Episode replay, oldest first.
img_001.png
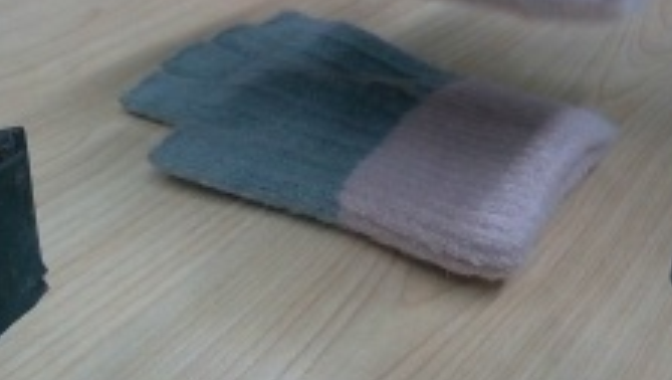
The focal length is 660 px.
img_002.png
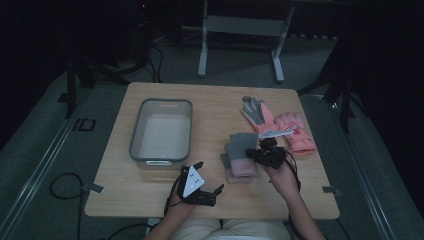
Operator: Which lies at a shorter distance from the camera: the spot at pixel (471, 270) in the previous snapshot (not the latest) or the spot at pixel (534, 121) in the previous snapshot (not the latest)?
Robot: the spot at pixel (471, 270) in the previous snapshot (not the latest)
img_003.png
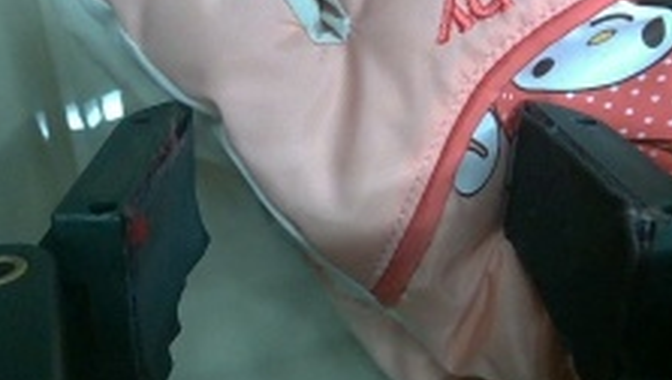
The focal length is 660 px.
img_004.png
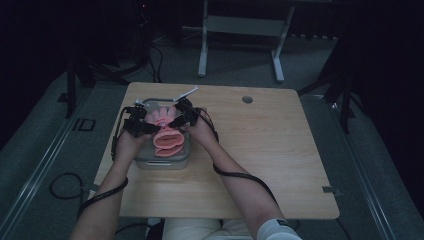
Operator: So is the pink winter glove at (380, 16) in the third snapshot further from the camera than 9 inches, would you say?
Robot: no
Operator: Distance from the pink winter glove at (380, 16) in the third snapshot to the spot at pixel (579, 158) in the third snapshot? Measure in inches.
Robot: 1.4 inches
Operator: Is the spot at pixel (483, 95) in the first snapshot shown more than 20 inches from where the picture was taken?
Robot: no
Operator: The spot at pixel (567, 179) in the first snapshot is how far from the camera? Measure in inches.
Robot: 7.5 inches
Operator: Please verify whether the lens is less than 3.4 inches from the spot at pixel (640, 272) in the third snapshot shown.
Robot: yes
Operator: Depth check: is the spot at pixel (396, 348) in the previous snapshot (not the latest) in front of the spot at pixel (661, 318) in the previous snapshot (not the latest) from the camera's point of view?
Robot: no
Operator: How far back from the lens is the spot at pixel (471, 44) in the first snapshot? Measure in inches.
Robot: 11.2 inches
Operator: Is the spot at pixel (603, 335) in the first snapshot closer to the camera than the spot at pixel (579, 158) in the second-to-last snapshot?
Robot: no
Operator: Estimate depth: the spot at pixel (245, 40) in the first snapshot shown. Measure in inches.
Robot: 10.4 inches
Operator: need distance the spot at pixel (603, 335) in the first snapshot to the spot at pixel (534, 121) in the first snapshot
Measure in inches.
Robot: 2.5 inches
